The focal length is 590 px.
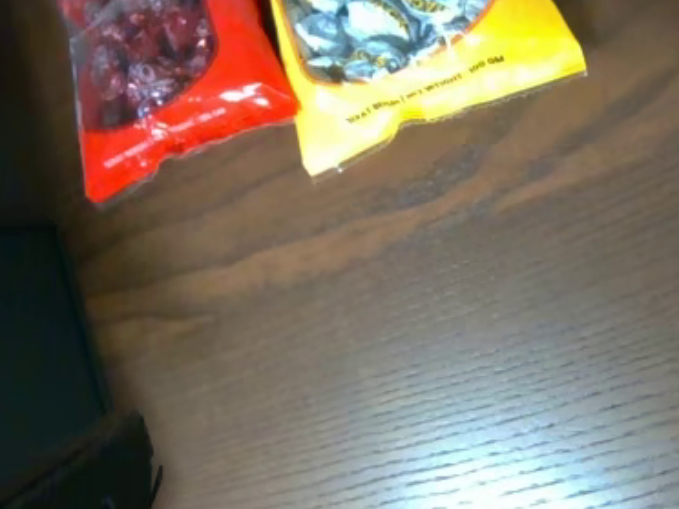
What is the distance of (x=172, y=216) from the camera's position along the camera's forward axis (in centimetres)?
29.0

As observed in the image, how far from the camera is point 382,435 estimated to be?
0.246 m

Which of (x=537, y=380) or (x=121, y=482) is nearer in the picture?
(x=121, y=482)

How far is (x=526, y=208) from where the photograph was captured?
21.0 cm

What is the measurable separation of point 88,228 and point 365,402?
168 millimetres

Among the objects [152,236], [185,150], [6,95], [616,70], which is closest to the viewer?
[616,70]

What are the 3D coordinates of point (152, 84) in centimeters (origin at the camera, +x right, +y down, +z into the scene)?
(-7.3, -6.7, 24.6)

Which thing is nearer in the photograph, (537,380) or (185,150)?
(537,380)

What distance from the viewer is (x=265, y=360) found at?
0.892ft

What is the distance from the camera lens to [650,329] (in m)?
0.192

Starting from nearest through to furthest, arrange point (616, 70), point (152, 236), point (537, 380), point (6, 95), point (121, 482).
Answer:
point (121, 482), point (616, 70), point (537, 380), point (152, 236), point (6, 95)

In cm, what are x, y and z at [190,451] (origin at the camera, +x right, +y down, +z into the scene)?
(-6.9, 9.3, 29.7)

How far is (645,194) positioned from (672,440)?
0.283ft

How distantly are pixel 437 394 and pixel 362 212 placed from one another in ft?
0.259

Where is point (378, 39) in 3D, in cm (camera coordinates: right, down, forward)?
(1.4, -7.6, 20.6)

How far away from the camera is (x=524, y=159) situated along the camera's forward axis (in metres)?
0.208

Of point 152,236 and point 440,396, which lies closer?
point 440,396

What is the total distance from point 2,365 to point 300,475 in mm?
138

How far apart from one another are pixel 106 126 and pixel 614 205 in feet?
0.670

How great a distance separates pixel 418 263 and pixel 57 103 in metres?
0.209

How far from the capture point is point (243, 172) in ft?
0.881

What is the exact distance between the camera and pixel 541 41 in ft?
0.592

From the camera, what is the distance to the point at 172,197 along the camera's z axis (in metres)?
0.289
